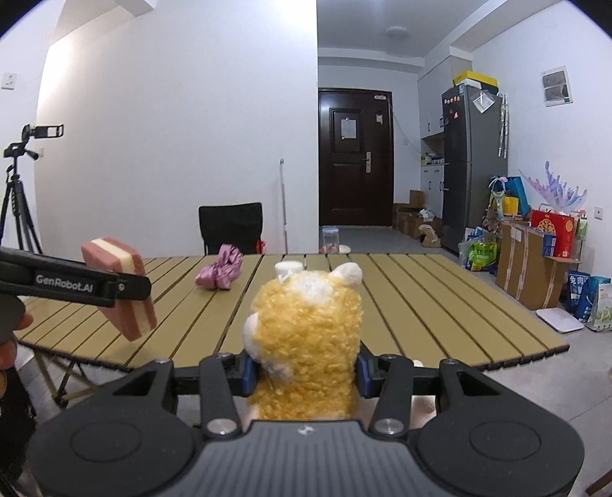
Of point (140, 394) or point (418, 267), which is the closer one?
point (140, 394)

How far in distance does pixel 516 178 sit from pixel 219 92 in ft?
8.252

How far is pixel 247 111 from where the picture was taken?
169.5cm

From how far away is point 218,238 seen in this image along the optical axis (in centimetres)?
148.8

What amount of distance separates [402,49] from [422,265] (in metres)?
4.097

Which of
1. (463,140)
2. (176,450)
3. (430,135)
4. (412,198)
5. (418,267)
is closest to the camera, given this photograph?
(176,450)

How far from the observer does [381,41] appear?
2846mm

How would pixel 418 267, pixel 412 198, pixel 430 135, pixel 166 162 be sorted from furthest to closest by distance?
pixel 412 198, pixel 430 135, pixel 166 162, pixel 418 267

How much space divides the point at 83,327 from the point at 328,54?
4.402m

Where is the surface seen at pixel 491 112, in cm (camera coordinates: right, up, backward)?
(183.8, 162.8, -203.9)

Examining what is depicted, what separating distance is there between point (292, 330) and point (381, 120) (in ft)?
14.665

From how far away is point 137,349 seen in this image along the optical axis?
0.340m

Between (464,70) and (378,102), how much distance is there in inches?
59.85

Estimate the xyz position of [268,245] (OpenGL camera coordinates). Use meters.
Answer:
(-0.274, 0.219, -2.000)

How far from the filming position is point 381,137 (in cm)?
381.0

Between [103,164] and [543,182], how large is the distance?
3734 mm

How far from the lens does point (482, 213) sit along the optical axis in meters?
2.358

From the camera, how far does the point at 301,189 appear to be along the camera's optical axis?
6.147 feet

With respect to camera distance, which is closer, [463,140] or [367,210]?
[463,140]

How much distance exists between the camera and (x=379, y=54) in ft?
10.311

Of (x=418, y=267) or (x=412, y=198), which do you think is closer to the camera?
(x=418, y=267)

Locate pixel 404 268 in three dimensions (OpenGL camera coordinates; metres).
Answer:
(0.238, 0.020, -0.672)

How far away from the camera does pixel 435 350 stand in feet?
1.102
